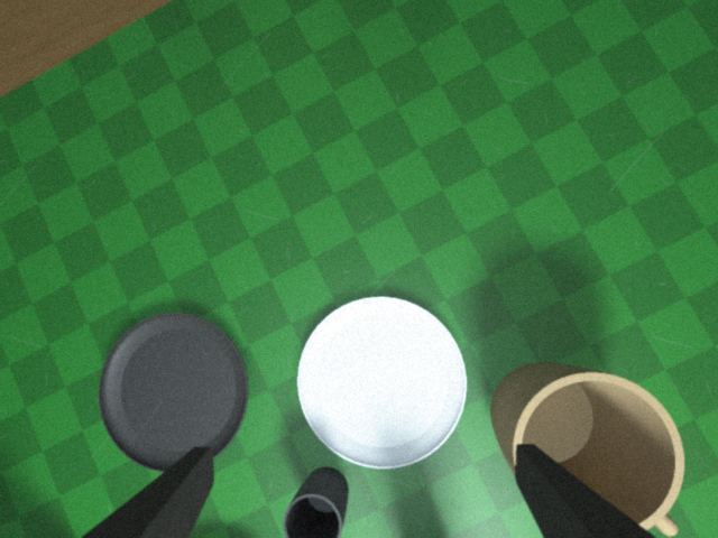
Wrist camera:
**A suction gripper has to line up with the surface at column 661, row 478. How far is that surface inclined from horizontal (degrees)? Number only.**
89

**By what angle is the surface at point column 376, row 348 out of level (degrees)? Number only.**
0

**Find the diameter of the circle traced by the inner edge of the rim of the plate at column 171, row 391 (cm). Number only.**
13

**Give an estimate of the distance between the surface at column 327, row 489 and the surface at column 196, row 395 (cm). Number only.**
14

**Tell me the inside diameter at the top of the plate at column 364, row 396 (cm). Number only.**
14

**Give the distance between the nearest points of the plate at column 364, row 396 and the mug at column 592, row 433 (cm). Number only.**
2

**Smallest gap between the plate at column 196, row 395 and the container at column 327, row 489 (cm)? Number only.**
7

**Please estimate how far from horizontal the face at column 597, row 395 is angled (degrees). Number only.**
84

